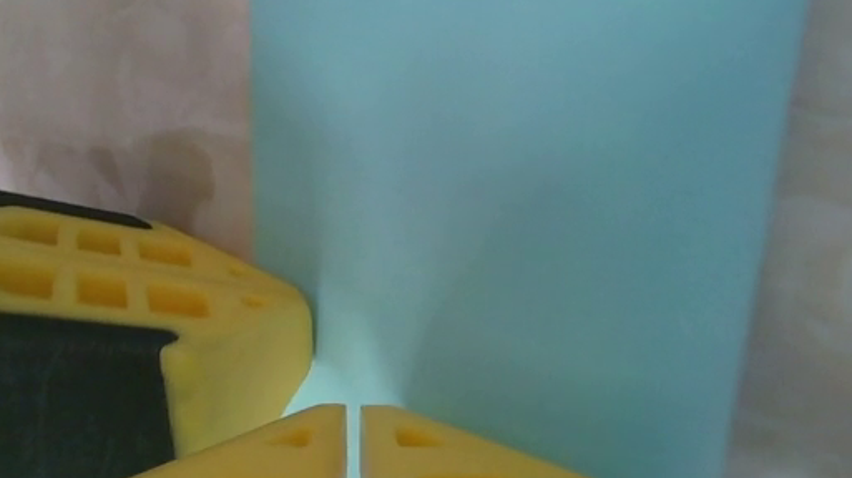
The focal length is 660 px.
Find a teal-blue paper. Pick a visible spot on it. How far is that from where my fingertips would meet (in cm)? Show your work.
Where the fingertips would meet: pixel (356, 434), depth ≈ 9.3 cm
Teal-blue paper: pixel (520, 110), depth ≈ 10.0 cm
Ahead = object depth − fingertip depth = 10.0 − 9.3 = 0.7 cm
Right of the fingertips ≈ 2.5 cm
Down from the fingertips ≈ -4.7 cm
Distance = √(ahead² + right² + down²) = √(0.7² + 2.5² + (-4.7)²) = 5.4 cm
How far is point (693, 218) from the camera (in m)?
0.09
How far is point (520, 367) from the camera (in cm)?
10.6
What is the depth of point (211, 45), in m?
0.13
